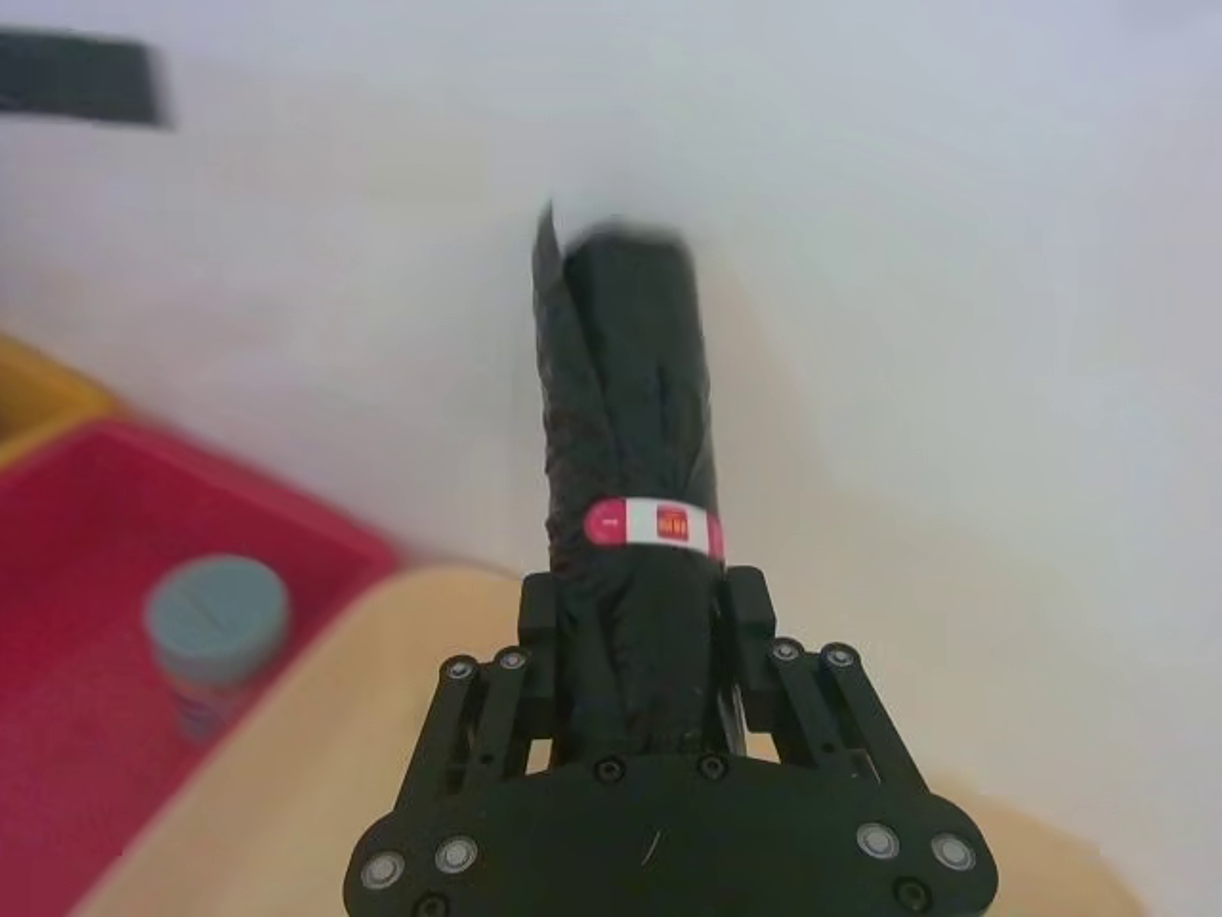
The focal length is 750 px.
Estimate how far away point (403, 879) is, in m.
0.096
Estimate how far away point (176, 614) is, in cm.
28.1
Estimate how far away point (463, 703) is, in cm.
13.8
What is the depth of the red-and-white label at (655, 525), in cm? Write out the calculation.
Real size ≈ 3.0 cm
Edges: (587, 517), (720, 533)
Size in the image = √((720 − 587)² + (533 − 517)²) = 134 px
Depth = focal length × real size / size in the image = 750 × 3.0 / 134 = 16.8 cm
